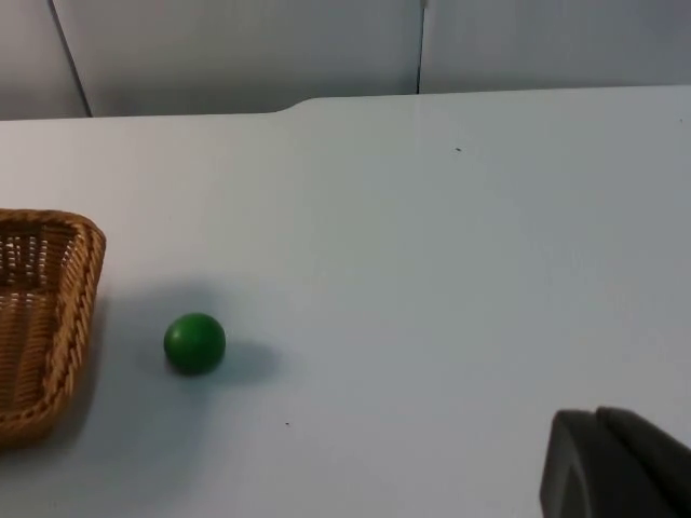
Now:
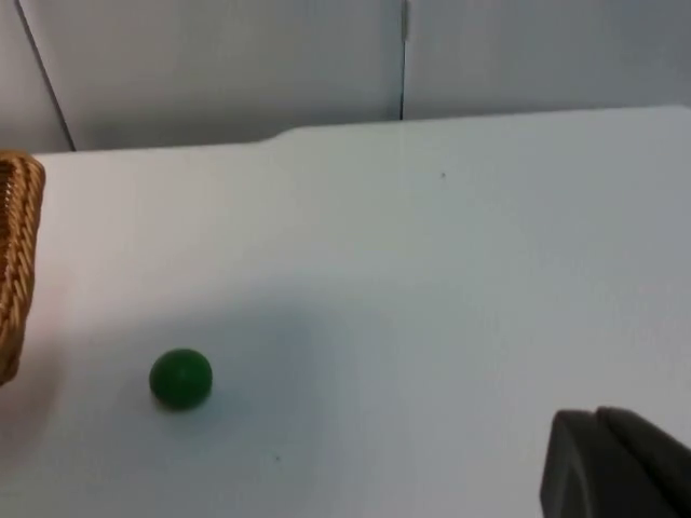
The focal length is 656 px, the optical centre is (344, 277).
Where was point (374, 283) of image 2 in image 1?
[386, 256]
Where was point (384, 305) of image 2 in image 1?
[396, 278]
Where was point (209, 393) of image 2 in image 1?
[223, 359]
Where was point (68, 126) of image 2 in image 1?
[85, 93]
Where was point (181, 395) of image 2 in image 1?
[195, 360]
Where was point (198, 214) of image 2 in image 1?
[213, 183]
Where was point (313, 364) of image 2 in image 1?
[324, 333]
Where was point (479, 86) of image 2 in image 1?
[498, 61]
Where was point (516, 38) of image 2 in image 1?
[536, 12]
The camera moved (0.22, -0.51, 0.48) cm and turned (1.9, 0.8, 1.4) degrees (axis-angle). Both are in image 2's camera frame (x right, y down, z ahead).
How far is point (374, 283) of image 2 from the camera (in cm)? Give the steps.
Same point in image 1: (386, 256)
Lens distortion: small
With the camera's turn undone = (386, 256) rotated by (-1.9, -0.8, -1.4) degrees = (377, 277)
Disparity in y = 277 − 283 = -6 px, too small to triangulate
Depth ≈ 56.0 cm
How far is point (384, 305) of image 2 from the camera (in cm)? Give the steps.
Same point in image 1: (396, 278)
Lens distortion: small
With the camera's turn undone = (396, 278) rotated by (-1.9, -0.8, -1.4) degrees = (387, 299)
Disparity in y = 299 − 305 = -6 px, too small to triangulate
Depth ≈ 54.0 cm
